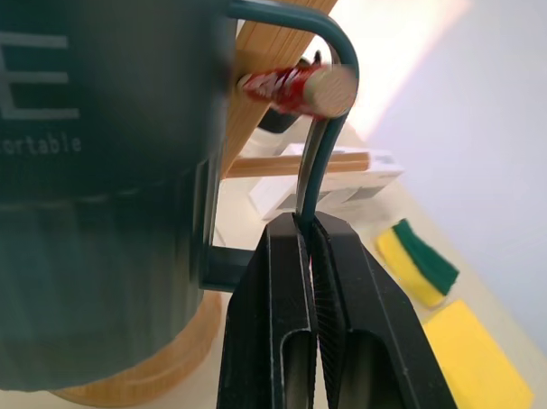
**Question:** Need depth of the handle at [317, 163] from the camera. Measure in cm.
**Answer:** The depth is 7.9 cm.

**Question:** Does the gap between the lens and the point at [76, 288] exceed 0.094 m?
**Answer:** No.

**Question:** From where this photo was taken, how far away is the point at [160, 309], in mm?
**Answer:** 86 mm from the camera.

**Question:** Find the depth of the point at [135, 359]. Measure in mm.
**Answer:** Its depth is about 93 mm.

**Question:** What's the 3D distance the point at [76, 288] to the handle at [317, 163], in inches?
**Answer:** It comes to 2.2 in.

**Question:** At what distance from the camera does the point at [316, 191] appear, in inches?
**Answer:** Its depth is about 3.3 in.

